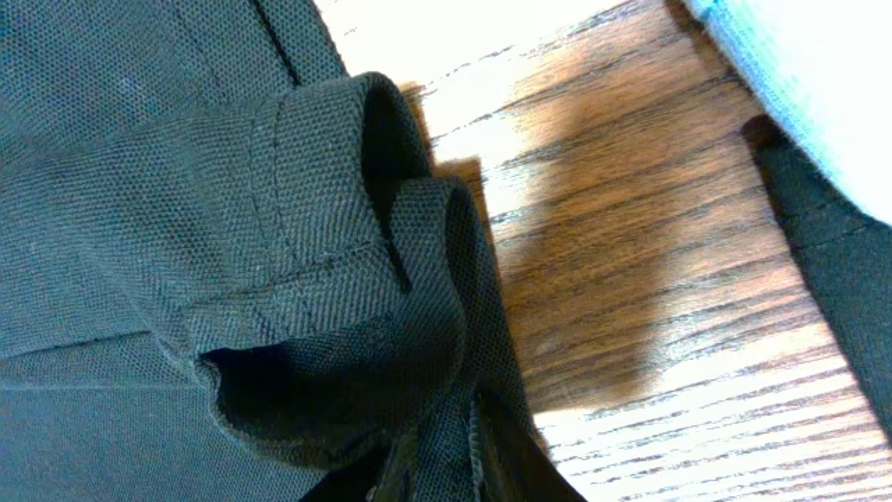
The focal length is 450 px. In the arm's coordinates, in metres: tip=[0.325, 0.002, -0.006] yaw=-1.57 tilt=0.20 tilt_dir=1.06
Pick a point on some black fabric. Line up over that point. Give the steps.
Black fabric: pixel (841, 241)
Where the gripper would land: (441, 415)
Gap right in the image ≈ 0.064 m
Gap up in the image ≈ 0.042 m
Image right, in the arm's axes = (cos(yaw), sin(yaw)) = (cos(-1.57), sin(-1.57)) = (0.001, -1.000)
Image up, in the arm's axes = (-sin(yaw), cos(yaw)) = (1.000, 0.001)
Move = gap right * image right + gap up * image up = 0.064 * (0.001, -1.000) + 0.042 * (1.000, 0.001) = (0.042, -0.064) m
Goal = tip + move = (0.325, 0.002) + (0.042, -0.064) = (0.367, -0.062) m
Distance to move = sqrt(0.042^2 + (-0.064)^2) = 0.077 m
Lined up already (within 0.02 m)? 0.077 >= 0.02, so no
